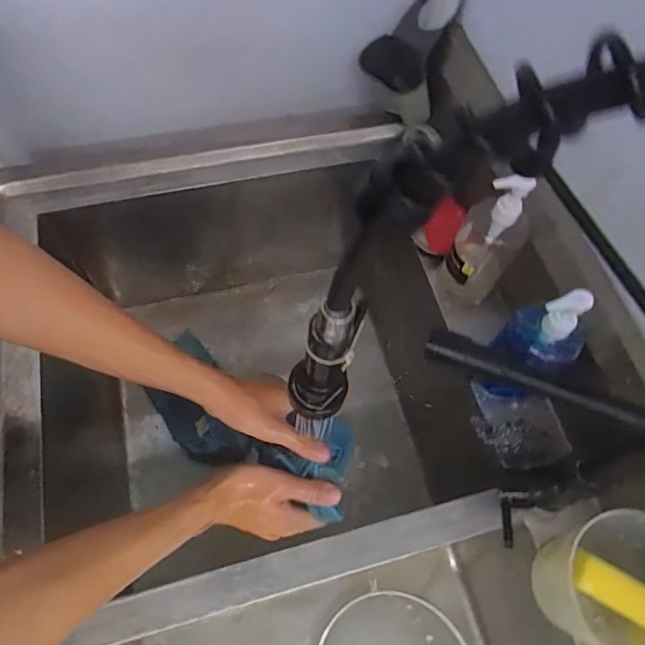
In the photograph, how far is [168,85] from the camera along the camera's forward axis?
76.1 cm

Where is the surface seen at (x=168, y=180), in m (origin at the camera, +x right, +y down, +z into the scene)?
(-0.223, -0.207, 0.715)

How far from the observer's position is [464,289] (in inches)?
26.22

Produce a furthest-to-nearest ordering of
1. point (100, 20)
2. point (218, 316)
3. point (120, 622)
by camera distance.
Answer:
point (218, 316) > point (100, 20) > point (120, 622)

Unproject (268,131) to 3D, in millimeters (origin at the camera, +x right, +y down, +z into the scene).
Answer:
(-85, -301, 774)

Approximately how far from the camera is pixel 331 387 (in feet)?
1.324

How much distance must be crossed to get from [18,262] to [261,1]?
1.765 ft

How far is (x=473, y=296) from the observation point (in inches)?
26.14

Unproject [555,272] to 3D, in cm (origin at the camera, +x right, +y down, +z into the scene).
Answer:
(25.5, -5.5, 53.8)

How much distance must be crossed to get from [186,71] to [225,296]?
15.56 inches

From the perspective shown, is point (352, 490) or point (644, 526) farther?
point (352, 490)

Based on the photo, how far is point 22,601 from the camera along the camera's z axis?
32.9cm

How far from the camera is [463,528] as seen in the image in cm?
52.8

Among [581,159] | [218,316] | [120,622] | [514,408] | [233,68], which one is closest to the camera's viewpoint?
[581,159]

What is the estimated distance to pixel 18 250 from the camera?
14.80 inches

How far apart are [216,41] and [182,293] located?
451mm

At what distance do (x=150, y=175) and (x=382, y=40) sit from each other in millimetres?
393

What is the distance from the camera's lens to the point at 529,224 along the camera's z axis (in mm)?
543

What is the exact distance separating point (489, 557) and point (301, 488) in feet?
1.601

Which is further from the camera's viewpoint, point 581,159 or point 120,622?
point 120,622

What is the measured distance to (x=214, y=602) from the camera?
492 mm

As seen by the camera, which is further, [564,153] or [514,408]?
[514,408]

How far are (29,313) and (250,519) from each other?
27.5 cm
